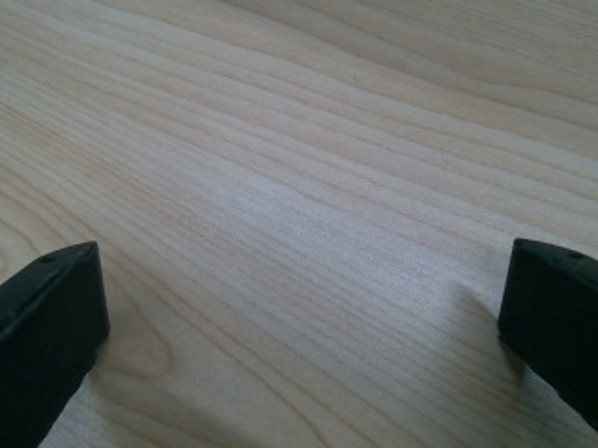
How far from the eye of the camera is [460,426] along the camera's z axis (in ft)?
0.297

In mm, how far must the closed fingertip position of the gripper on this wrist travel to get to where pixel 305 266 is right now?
9

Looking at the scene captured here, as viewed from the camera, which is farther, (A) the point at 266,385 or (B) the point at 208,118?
(B) the point at 208,118

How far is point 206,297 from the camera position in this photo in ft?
0.324

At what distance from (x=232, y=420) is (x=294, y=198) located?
0.058m

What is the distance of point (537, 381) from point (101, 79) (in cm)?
14.9

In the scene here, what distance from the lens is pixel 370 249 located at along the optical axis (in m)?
0.108

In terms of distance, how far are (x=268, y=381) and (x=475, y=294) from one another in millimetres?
56

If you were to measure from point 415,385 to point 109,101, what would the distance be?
0.390 ft

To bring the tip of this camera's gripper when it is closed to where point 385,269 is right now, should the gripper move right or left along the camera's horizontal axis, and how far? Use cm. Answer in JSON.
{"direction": "right", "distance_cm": 2.2}

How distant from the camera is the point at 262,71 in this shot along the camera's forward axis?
0.441 ft

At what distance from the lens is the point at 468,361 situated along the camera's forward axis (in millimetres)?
97

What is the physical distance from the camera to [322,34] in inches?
5.70

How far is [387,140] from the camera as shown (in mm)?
125

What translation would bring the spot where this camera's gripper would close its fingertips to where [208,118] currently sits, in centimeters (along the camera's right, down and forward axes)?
(-2.8, -3.9, 1.1)

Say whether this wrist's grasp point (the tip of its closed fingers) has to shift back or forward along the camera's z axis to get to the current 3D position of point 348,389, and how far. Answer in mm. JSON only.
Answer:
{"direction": "back", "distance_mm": 21}

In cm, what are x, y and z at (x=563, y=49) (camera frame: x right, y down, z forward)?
(9.2, -6.1, 14.9)

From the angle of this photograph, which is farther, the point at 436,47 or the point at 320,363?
the point at 436,47

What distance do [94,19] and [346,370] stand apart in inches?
5.72

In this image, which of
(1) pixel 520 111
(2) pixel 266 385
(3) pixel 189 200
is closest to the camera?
(2) pixel 266 385

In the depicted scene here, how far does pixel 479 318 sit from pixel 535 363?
0.021 m

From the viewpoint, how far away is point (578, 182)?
12.3cm

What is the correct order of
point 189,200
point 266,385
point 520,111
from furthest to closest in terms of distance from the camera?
point 520,111 → point 189,200 → point 266,385

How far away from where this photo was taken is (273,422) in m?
0.088

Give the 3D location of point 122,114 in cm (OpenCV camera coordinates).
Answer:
(-5.5, -3.4, 12.2)

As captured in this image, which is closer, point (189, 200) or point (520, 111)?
point (189, 200)

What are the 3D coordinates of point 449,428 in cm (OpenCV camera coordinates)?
(3.2, 4.4, 9.0)
